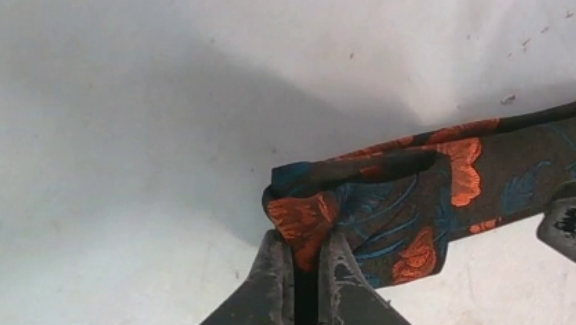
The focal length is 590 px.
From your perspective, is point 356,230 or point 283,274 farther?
point 356,230

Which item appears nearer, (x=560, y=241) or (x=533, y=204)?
(x=560, y=241)

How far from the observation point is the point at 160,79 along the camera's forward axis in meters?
0.150

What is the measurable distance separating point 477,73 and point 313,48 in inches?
2.72

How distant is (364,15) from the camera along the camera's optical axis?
0.178m

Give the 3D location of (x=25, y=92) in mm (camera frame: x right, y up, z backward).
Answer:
(-58, 15, -135)

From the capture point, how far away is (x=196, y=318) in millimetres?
166

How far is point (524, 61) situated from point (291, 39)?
10.2 centimetres

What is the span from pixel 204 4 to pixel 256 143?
40mm

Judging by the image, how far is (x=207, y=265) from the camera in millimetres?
165

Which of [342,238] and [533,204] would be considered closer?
[342,238]

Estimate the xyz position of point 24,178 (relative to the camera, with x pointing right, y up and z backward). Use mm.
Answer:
(-60, -4, -138)

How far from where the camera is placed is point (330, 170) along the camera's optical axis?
0.149 meters

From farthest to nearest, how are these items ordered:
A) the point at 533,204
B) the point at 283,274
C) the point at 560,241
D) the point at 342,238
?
the point at 533,204
the point at 560,241
the point at 342,238
the point at 283,274

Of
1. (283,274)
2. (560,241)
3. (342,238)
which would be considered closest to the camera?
(283,274)

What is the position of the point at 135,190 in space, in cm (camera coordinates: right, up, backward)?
(-3.8, -0.7, -15.1)

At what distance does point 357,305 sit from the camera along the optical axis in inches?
3.67

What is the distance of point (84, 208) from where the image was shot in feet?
0.477

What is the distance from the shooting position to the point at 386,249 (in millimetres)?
159

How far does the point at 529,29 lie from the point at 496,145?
5.0 centimetres

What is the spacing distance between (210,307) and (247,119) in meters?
0.054

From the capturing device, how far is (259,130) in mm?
166

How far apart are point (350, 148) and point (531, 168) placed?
7.4 cm
